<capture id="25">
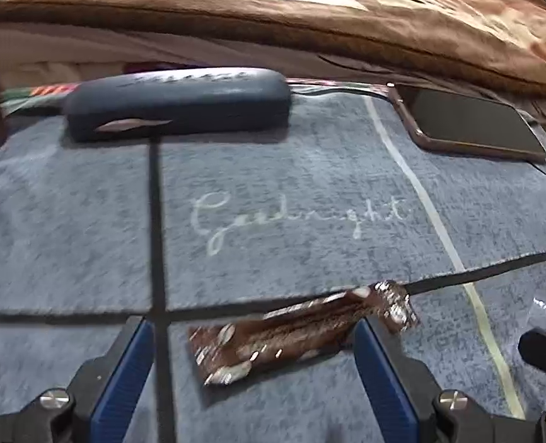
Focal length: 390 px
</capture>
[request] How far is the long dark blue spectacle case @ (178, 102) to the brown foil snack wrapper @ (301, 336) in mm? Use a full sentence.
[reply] In the real scene, the long dark blue spectacle case @ (178, 102) and the brown foil snack wrapper @ (301, 336) are separated by 152mm, point to point.
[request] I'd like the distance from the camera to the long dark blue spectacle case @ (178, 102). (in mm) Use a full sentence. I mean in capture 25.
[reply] From the lens, the long dark blue spectacle case @ (178, 102) is about 219mm away.
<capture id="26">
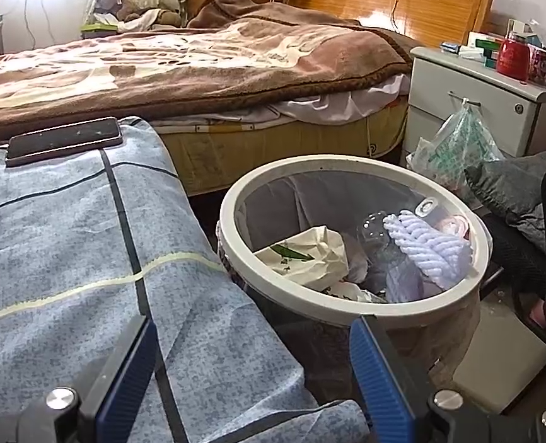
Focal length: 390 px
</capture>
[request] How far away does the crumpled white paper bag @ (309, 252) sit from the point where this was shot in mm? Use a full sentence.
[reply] The depth of the crumpled white paper bag @ (309, 252) is 334mm.
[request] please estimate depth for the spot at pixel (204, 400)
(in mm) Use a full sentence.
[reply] Judging by eye, the spot at pixel (204, 400) is 182mm from the camera.
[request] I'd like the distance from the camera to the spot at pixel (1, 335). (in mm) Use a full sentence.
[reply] In camera coordinates, the spot at pixel (1, 335) has a depth of 199mm.
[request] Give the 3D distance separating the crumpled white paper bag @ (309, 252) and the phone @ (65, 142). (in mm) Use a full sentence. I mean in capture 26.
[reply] distance from the crumpled white paper bag @ (309, 252) to the phone @ (65, 142) is roughly 335mm
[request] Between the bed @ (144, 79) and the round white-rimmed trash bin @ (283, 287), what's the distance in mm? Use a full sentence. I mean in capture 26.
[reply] The estimated distance from the round white-rimmed trash bin @ (283, 287) to the bed @ (144, 79) is 883mm.
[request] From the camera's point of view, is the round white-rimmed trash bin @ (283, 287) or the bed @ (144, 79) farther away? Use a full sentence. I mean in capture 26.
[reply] Out of the bed @ (144, 79) and the round white-rimmed trash bin @ (283, 287), the one further from the camera is the bed.
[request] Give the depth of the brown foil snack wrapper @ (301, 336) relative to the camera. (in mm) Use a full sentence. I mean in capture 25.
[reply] The estimated depth of the brown foil snack wrapper @ (301, 336) from the camera is 147mm.
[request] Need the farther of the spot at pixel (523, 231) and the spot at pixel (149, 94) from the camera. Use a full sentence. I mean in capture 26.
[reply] Of the spot at pixel (523, 231) and the spot at pixel (149, 94), the more remote from the camera is the spot at pixel (149, 94).
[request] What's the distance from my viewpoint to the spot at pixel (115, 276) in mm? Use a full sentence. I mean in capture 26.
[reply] The estimated depth of the spot at pixel (115, 276) from the camera is 259mm.
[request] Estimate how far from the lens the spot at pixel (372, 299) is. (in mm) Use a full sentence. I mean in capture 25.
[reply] The depth at the spot at pixel (372, 299) is 161mm.
